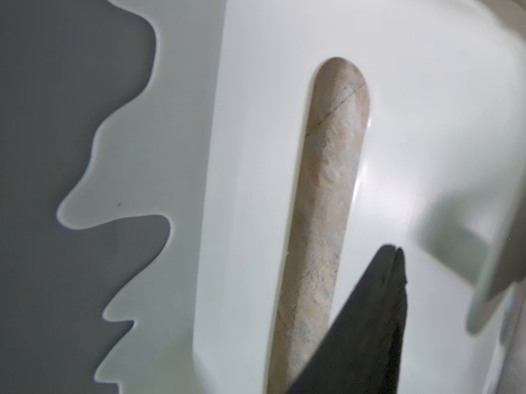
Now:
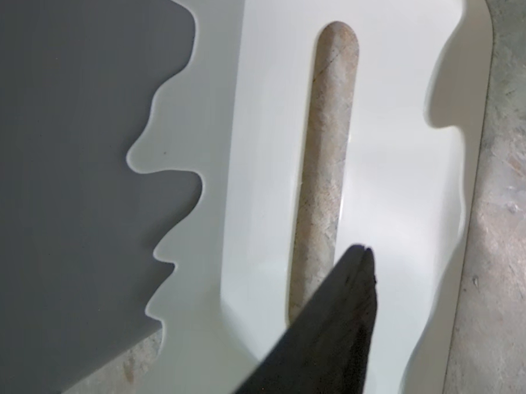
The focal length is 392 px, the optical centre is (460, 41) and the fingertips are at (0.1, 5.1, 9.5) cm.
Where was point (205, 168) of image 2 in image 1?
[174, 213]
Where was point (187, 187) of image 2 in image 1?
[150, 234]
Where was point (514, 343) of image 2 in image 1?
out of view
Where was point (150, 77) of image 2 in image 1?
[94, 102]
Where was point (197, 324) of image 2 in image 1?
[165, 384]
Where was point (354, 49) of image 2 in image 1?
[367, 96]
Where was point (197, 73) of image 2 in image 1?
[158, 100]
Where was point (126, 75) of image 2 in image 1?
[64, 98]
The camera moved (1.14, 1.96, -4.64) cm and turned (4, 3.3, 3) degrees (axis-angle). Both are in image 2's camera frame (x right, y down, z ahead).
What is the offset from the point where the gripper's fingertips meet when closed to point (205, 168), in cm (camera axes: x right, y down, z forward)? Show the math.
Match in image 1: (174, 213)
Lens distortion: small
With the camera's turn undone = (174, 213) rotated by (-4, -3.3, -3) degrees = (137, 273)
Parallax in y = 273 - 168 = 105 px
Pixels from centre = 273 - 41 = 232 px
Depth = (focal length * move down - pixels from centre * move ahead) / parallax = (392 * 1.96 - 232 * (-4.64)) / 105 = (768.32 - (-1076.48)) / 105 = 1844.8 / 105 = 17.6 cm
Right of the camera: about -11.5 cm
Down from the camera: about 5.3 cm
Offset = (right, down, depth) - fingertips = (-11.5, 5.3, 17.6) - (0.1, 5.1, 9.5) = (-11.6, 0.2, 8.1) cm
Between the fingers? no
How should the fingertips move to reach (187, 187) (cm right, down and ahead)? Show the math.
Match in image 1: (150, 234)
Lens distortion: small
With the camera's turn undone = (150, 234) rotated by (-4, -3.3, -3) degrees = (110, 299)
Parallax in y = 299 - 187 = 112 px
Pixels from centre = 299 - 41 = 258 px
Depth = (focal length * move down - pixels from centre * move ahead) / parallax = (392 * 1.96 - 258 * (-4.64)) / 112 = (768.32 - (-1197.12)) / 112 = 1965.44 / 112 = 17.5 cm
Right of the camera: about -12.2 cm
Down from the camera: about 6.1 cm
Offset = (right, down, depth) - fingertips = (-12.2, 6.1, 17.5) - (0.1, 5.1, 9.5) = (-12.3, 1.0, 8.0) cm
Between the fingers? no
